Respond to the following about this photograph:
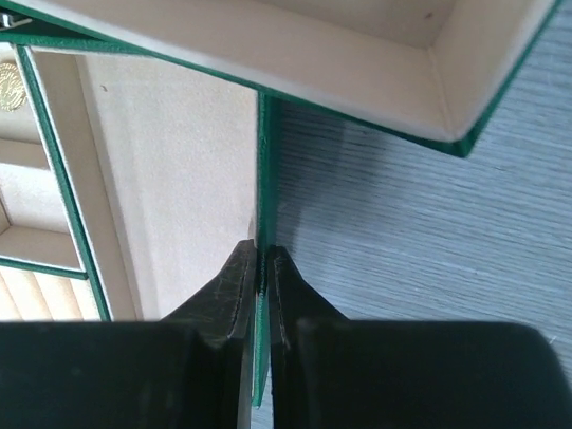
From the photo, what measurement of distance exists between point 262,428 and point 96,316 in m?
0.13

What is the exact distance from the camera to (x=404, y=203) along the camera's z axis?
0.477ft

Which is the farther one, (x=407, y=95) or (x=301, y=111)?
(x=301, y=111)

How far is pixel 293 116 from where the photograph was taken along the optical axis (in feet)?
0.45

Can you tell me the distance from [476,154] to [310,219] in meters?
0.06

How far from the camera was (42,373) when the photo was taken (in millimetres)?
31

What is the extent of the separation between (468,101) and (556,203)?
0.295 ft

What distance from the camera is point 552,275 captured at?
5.83 inches

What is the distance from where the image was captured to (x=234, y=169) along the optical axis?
13.7 centimetres

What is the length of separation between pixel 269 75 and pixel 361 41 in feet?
0.15

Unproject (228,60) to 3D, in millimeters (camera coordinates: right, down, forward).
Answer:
(-9, -26, 68)

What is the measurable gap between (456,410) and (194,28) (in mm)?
74

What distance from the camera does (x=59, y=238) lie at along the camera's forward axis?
16.3 centimetres

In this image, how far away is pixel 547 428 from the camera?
1.21 inches

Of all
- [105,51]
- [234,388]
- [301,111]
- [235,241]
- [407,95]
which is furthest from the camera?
[235,241]

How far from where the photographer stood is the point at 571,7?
4.13 inches

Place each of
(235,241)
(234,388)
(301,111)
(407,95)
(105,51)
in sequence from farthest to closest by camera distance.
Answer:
(235,241)
(301,111)
(105,51)
(407,95)
(234,388)

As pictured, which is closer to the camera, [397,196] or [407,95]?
[407,95]

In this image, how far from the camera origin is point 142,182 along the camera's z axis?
14.6 cm

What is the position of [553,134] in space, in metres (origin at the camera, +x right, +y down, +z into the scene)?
(0.078, -0.023, 0.122)

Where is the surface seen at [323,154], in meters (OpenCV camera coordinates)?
(0.013, -0.020, 0.142)

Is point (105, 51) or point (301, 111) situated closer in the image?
point (105, 51)

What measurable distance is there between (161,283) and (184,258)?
0.02m
